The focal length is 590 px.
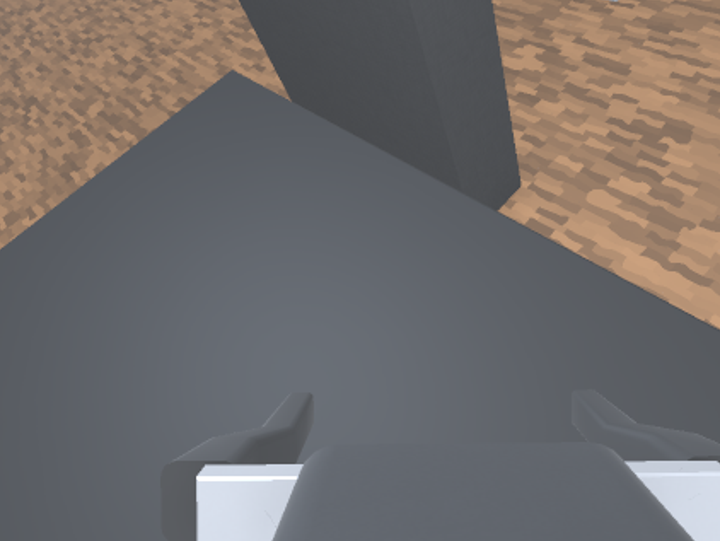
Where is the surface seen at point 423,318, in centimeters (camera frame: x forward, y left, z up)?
(29.0, -3.2, -2.3)

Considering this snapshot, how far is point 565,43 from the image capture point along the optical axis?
1687 millimetres

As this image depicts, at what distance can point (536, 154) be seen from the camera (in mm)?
1488

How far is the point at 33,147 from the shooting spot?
2.28 meters

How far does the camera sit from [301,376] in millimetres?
294

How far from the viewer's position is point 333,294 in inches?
12.41

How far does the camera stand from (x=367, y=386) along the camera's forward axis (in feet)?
0.92

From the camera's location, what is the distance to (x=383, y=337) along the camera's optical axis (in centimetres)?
29.1

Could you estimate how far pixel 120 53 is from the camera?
251.0 cm

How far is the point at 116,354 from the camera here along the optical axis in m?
0.34

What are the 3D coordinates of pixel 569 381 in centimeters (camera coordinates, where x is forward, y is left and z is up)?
(25.0, -9.0, -4.7)

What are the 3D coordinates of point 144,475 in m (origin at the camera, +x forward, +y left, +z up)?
(0.293, 0.100, -0.095)
